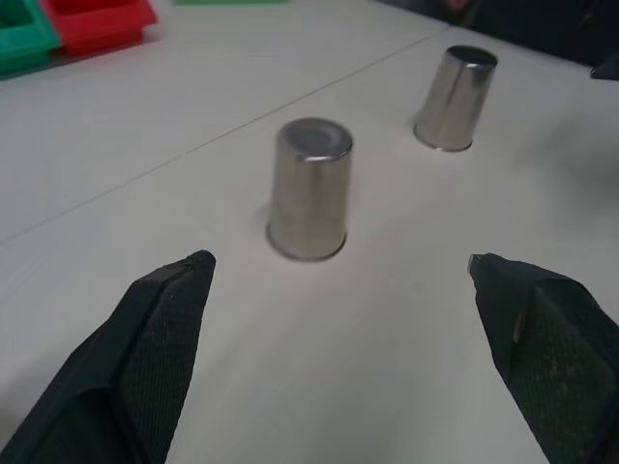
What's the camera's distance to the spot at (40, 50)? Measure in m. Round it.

Around 0.37 m.

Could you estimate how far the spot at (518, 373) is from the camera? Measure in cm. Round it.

Around 8 cm.

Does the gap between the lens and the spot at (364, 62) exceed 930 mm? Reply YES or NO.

NO.

